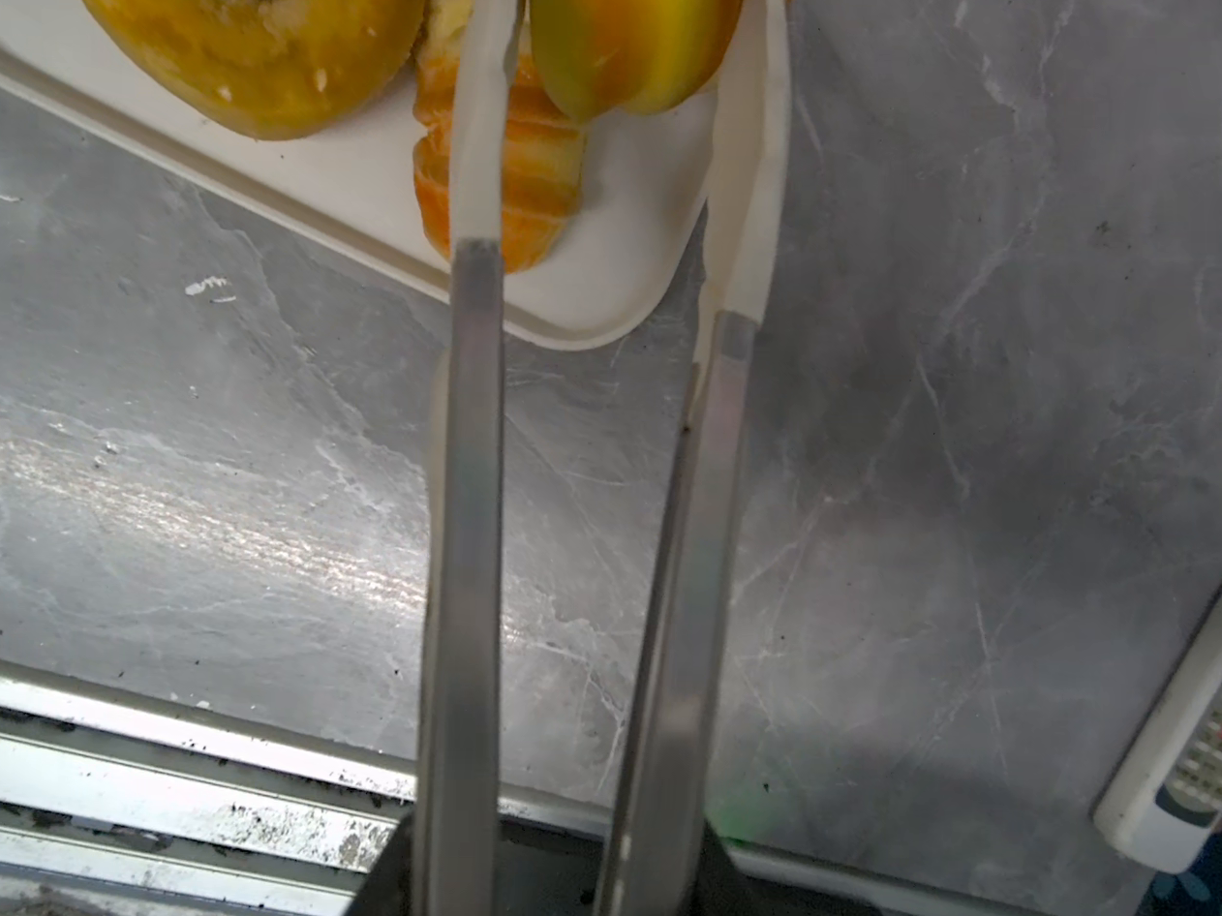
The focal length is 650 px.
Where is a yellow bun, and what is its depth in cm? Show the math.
Pixel: (284, 63)
Edge pixels: (101, 25), (419, 25)
Apparent size = 419 - 101 = 318 px
True size ≈ 7.2 cm
Distance from the camera = focal length × true size / apparent size = 650 × 7.2 / 318 = 14.7 cm
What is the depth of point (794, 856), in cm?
28.1
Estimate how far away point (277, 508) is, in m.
0.211
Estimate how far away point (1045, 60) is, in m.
0.236
